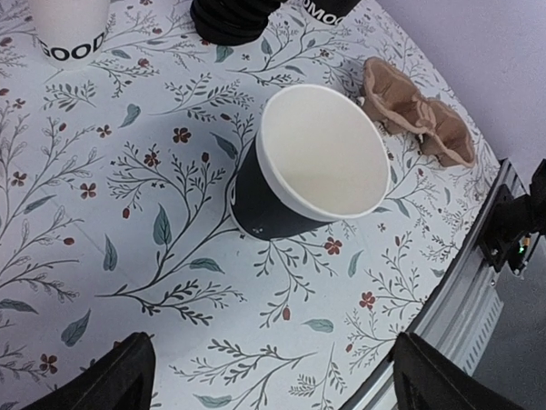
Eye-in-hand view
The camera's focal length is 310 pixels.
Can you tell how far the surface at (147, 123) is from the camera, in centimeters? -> 24.7 centimeters
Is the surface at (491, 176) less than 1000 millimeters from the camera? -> Yep
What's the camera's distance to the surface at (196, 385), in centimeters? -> 19.4 centimeters
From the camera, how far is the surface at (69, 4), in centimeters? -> 16.1 centimeters
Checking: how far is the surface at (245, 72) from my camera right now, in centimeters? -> 31.2 centimeters
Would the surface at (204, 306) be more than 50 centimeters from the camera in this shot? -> Nope
